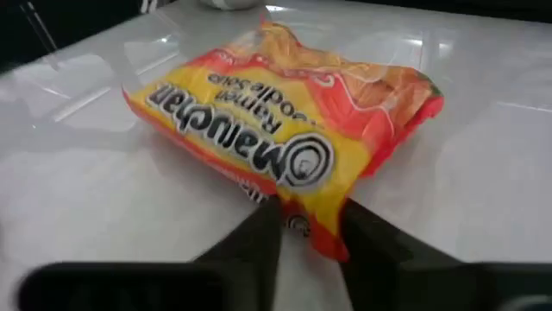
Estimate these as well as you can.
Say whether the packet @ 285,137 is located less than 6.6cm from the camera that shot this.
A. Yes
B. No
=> B.
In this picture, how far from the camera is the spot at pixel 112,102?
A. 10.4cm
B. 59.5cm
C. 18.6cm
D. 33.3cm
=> C.
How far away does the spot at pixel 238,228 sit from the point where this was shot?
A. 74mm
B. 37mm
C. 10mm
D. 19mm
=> A.
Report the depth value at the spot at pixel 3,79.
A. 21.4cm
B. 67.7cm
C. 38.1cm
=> A.
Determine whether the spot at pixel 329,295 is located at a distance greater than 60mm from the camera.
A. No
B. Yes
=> B.
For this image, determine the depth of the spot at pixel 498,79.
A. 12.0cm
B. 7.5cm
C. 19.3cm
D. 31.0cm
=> C.
